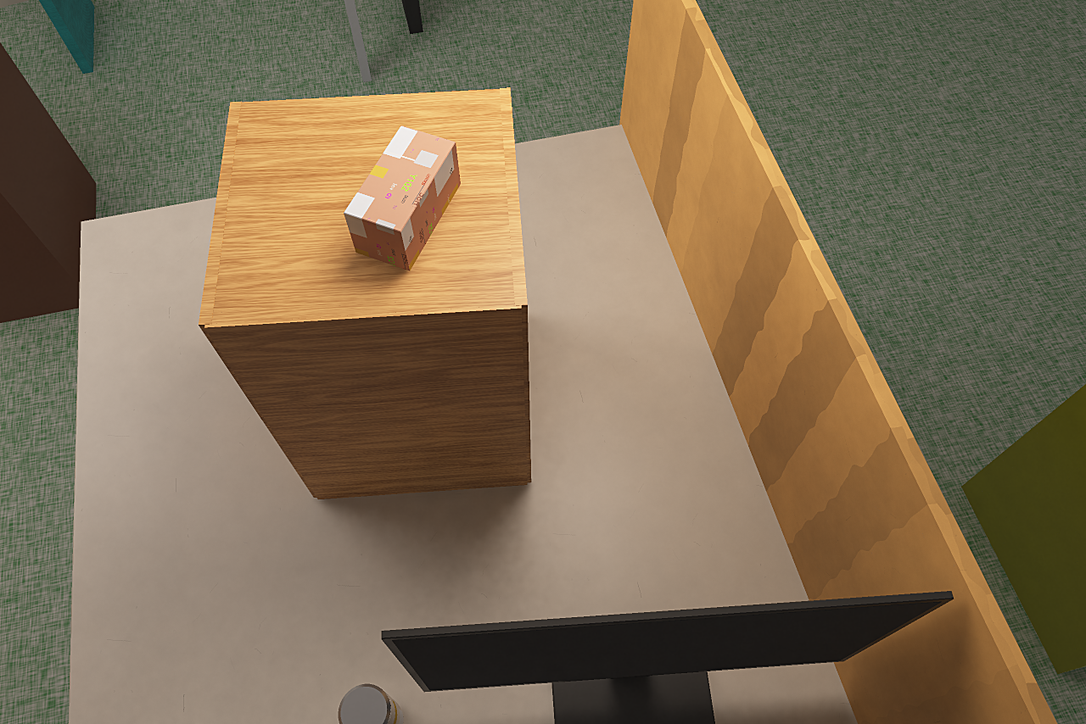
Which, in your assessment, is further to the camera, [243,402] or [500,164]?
[243,402]

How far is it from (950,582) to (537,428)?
0.685 metres

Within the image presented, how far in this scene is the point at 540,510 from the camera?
4.325 feet

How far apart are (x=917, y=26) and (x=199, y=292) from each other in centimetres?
281.8

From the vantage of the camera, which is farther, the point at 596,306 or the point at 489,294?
the point at 596,306

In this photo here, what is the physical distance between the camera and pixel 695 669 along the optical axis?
1101 millimetres

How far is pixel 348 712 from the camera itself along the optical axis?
106.2 centimetres

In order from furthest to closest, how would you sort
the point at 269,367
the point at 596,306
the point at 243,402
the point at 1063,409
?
the point at 1063,409 > the point at 596,306 > the point at 243,402 > the point at 269,367

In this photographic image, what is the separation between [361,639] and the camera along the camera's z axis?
4.011 feet

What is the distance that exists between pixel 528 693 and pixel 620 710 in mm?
130

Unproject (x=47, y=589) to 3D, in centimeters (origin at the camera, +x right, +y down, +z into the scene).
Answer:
(-124.1, 57.0, 212.1)

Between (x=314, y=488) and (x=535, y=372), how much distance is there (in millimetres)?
407

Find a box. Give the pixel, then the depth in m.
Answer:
[404, 197], 0.873 m

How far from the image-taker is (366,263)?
0.916 m

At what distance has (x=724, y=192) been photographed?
1247 millimetres

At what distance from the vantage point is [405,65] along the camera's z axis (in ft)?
9.956

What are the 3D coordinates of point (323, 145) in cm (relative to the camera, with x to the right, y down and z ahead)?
(-25.9, -25.6, 99.9)

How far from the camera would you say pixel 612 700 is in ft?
3.853
